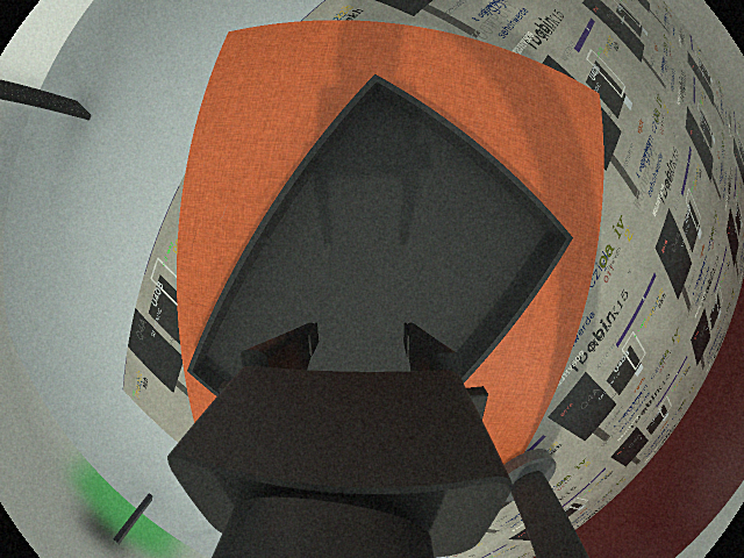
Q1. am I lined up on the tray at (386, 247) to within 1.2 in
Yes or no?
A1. no

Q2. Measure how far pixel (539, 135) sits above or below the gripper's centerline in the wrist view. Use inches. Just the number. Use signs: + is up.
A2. 6.0

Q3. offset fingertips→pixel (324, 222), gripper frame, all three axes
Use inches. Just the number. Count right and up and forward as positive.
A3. -1.2, 2.5, 2.6

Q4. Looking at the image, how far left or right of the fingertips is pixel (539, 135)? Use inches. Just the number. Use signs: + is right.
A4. 6.2

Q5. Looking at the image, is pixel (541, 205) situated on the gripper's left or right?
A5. right

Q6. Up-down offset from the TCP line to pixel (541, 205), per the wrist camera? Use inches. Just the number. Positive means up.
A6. 3.2

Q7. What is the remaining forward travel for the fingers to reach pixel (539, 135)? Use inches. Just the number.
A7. 2.7

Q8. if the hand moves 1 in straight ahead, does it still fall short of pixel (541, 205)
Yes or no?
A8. yes

